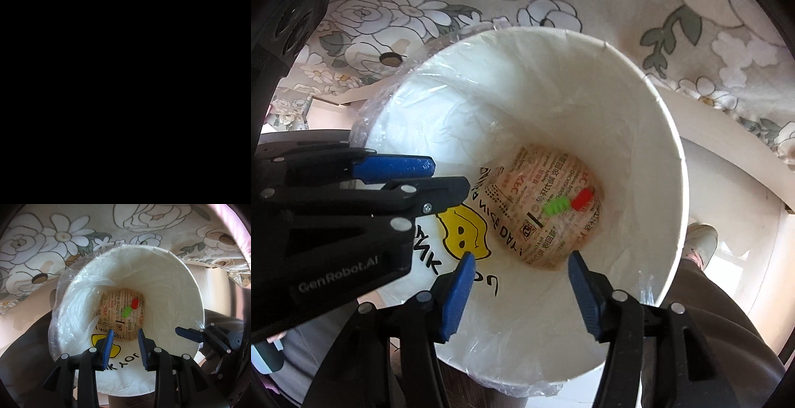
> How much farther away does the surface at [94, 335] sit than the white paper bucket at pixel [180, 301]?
65 mm.
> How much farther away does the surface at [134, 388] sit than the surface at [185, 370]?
91 mm.
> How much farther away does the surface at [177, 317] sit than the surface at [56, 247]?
137 mm.
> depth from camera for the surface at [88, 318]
204 mm.
